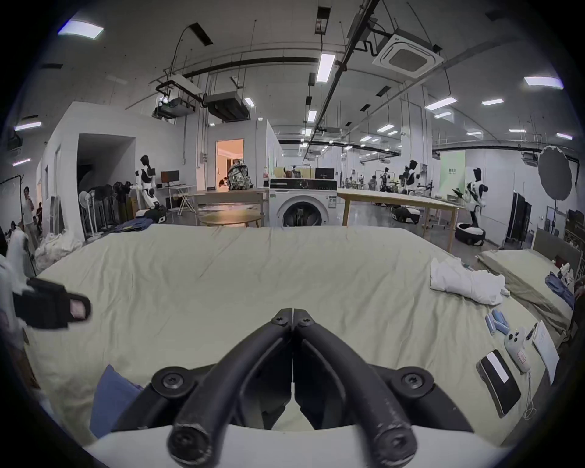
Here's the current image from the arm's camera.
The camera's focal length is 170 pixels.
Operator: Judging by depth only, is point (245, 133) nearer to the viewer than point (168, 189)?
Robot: No
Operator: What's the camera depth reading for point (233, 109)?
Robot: Around 439 cm
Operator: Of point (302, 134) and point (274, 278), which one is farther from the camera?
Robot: Point (302, 134)
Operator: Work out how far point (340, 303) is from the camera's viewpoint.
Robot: Around 38 cm
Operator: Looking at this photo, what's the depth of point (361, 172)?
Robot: Around 705 cm
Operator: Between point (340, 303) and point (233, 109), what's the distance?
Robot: Around 608 cm
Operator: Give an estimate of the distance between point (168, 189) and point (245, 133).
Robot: Around 336 cm
